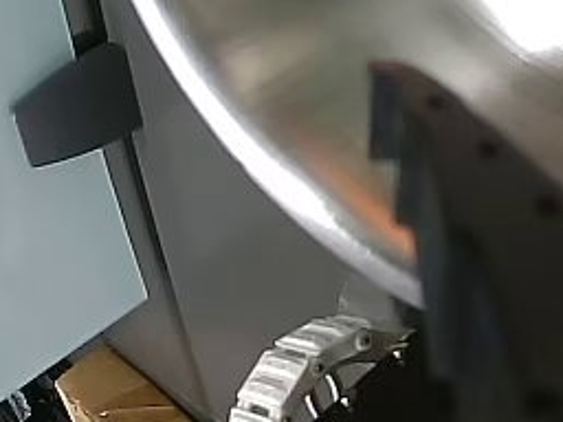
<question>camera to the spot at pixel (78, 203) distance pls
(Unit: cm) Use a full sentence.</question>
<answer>The spot at pixel (78, 203) has a depth from the camera of 53.7 cm.</answer>
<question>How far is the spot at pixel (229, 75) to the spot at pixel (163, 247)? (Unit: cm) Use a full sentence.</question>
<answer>The 3D distance between the spot at pixel (229, 75) and the spot at pixel (163, 247) comes to 33.3 cm.</answer>
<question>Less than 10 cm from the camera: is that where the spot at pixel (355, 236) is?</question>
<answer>No</answer>
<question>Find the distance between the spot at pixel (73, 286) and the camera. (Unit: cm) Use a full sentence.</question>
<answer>The distance between the lens and the spot at pixel (73, 286) is 55.6 cm.</answer>
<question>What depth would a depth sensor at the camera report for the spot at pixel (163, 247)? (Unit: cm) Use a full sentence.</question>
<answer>The range from the camera to the spot at pixel (163, 247) is 57.7 cm.</answer>
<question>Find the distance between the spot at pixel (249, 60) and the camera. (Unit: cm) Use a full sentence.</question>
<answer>Measured from the camera, the spot at pixel (249, 60) is 25.7 cm away.</answer>
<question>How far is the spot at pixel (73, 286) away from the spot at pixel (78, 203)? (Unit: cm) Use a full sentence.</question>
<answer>Going straight from the spot at pixel (73, 286) to the spot at pixel (78, 203) covers 5.3 cm.</answer>
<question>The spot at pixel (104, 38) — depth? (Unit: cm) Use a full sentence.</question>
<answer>The camera is separated from the spot at pixel (104, 38) by 50.0 cm.</answer>
